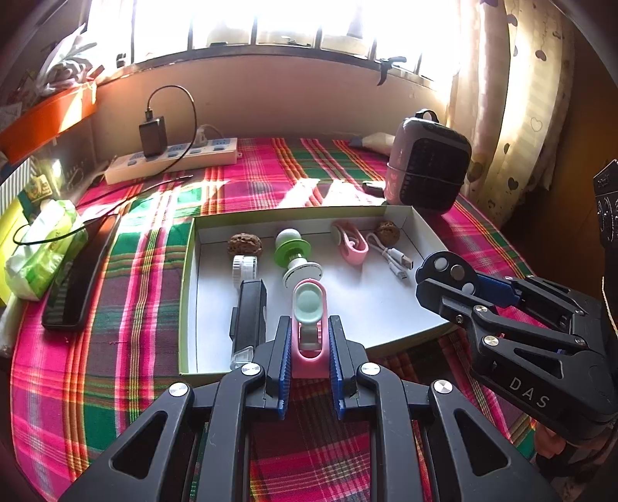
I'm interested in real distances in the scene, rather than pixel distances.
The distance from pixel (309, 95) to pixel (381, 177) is 26.3 centimetres.
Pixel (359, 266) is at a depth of 22.9 centimetres.
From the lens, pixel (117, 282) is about 17.9 centimetres away.
